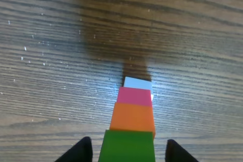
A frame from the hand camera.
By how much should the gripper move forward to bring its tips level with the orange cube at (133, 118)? 1.0 cm
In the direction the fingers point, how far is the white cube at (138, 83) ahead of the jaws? 7.4 cm
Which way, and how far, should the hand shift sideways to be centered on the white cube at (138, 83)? right: 0.9 cm
